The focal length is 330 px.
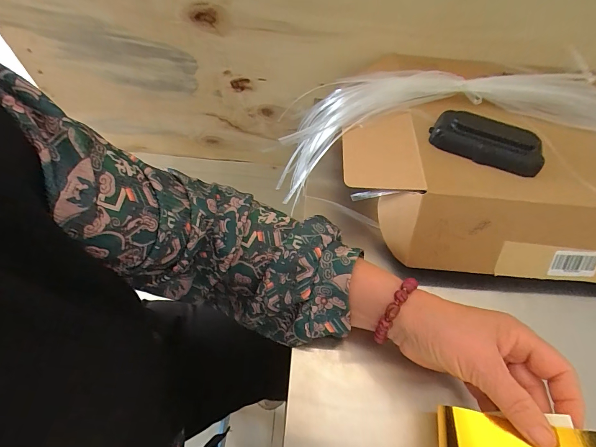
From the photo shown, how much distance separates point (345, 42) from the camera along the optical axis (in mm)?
443

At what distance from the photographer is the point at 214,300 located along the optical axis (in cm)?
38.7

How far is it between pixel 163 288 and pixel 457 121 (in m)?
0.352

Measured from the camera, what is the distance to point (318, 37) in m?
0.431

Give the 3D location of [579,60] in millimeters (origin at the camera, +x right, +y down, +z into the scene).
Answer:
(374, -216, 434)

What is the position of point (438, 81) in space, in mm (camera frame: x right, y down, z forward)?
(161, -163, 375)

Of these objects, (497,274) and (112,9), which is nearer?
(497,274)

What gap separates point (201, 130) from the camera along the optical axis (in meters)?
0.605

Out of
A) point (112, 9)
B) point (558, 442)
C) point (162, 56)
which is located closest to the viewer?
point (558, 442)

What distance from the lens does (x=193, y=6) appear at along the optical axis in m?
0.418

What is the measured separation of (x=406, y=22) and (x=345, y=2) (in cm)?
8.8

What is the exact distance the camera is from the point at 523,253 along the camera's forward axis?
1.092ft

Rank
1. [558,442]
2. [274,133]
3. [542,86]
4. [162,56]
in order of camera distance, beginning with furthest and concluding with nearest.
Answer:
[274,133], [162,56], [542,86], [558,442]

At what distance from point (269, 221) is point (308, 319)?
0.321 feet

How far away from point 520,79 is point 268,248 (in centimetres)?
35.0

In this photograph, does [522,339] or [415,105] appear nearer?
[522,339]

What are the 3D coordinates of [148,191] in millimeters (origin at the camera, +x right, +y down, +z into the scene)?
(-111, -24, 243)

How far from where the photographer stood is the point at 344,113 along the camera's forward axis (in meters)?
0.411

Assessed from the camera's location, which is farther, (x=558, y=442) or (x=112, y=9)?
(x=112, y=9)

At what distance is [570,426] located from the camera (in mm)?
217

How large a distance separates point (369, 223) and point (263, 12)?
296 mm

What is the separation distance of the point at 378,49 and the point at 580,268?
1.235 feet

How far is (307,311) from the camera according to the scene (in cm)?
29.1
